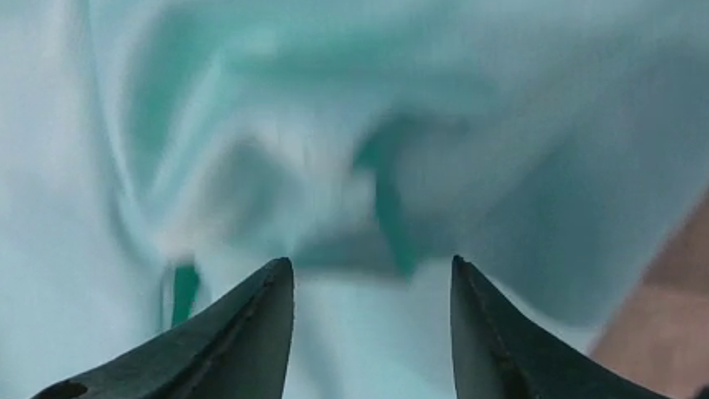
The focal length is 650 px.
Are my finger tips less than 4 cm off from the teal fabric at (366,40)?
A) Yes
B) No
B)
